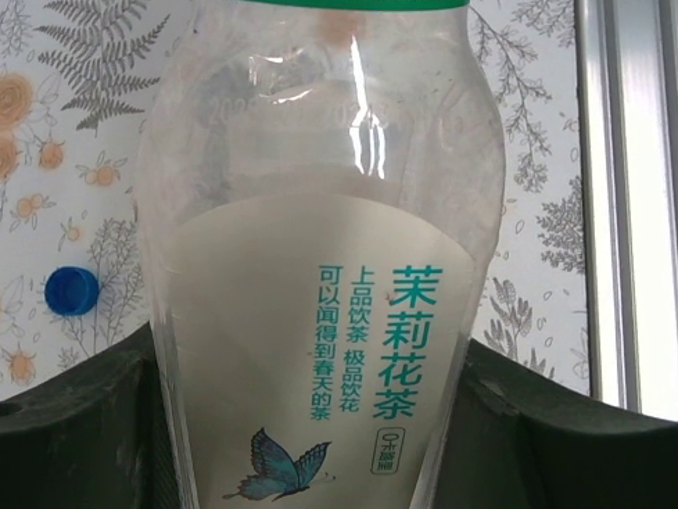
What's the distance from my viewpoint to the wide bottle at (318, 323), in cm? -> Somewhere near 7.6 cm.
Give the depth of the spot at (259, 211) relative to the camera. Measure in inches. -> Roughly 2.7 in.
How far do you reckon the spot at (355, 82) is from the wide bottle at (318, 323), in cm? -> 3.3 cm
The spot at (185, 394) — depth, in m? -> Depth: 0.090 m.
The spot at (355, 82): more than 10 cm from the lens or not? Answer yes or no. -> No
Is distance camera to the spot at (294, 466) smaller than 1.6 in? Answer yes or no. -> No
